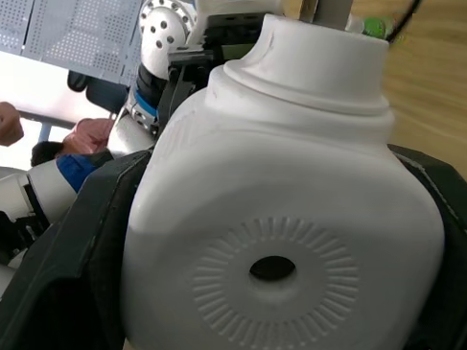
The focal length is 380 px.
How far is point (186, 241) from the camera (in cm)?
6.4
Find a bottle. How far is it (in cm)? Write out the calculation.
Pixel: (282, 233)
Edge pixels: (141, 183), (418, 183)
Size in the image = 418 − 141 = 277 px
Real size ≈ 4.9 cm
Depth = focal length × real size ÷ size in the image = 380 × 4.9 ÷ 277 = 6.7 cm
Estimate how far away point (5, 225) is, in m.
0.303
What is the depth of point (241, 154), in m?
0.062
